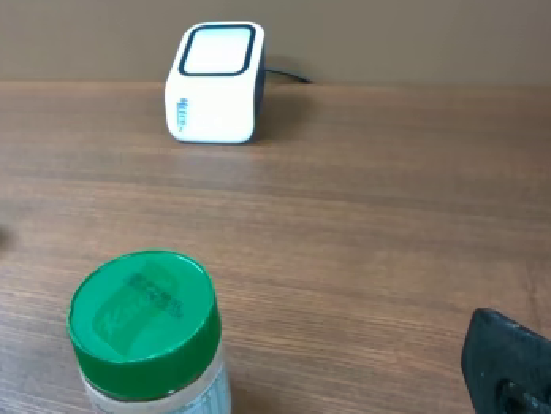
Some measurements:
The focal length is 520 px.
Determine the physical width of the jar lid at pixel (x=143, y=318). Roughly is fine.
Approximately 60 millimeters.
